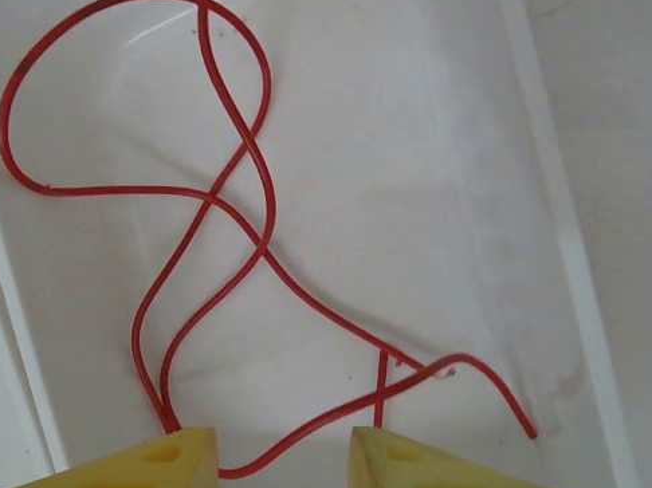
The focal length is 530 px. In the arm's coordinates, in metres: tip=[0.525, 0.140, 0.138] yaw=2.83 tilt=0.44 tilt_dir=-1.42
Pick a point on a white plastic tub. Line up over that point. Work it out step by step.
White plastic tub: at (408, 138)
Going straight down, the gripper lands at: (343, 332)
Error right in the picture ≈ 0.023 m
Error up in the picture ≈ 0.073 m
Picture right, in the arm's axes = (cos(yaw), sin(yaw)) = (cos(2.83), sin(2.83)) = (-0.952, 0.307)
Picture up, in the arm's axes = (-sin(yaw), cos(yaw)) = (-0.307, -0.952)
Move = error right × picture right + error up × picture up = 0.023 × (-0.952, 0.307) + 0.073 × (-0.307, -0.952) = (-0.044, -0.062) m
Goal = tip + move = (0.525, 0.140) + (-0.044, -0.062) = (0.481, 0.078) m
Length of the move = √((-0.044)² + (-0.062)²) = 0.076 m
Lined up already (within 0.02 m)? 0.076 ≥ 0.02, so no
